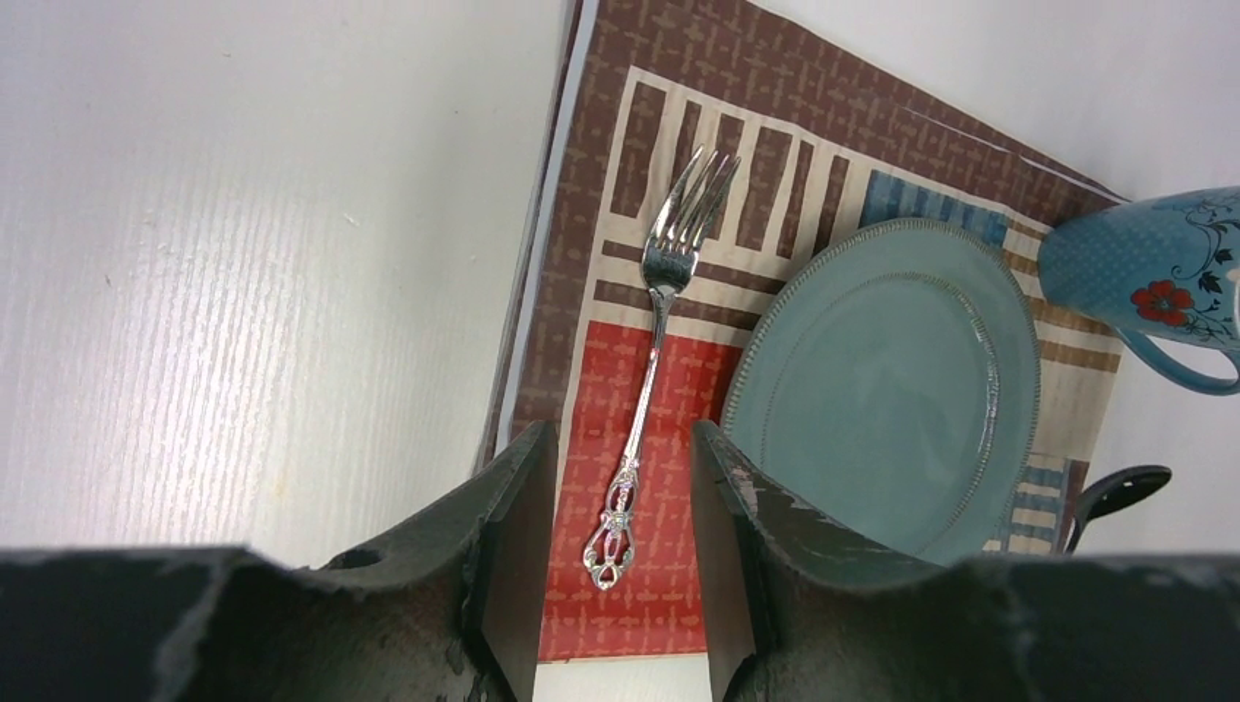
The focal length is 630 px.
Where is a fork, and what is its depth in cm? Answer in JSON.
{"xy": [682, 225], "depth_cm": 28.4}
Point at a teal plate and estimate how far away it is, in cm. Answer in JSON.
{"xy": [881, 410], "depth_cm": 34.3}
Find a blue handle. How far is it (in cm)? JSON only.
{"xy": [1151, 354], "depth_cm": 37.6}
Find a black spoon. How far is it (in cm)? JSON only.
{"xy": [1138, 481], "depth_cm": 45.2}
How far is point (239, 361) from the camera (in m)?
0.23
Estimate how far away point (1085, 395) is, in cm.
41.4
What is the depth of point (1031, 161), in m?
0.36
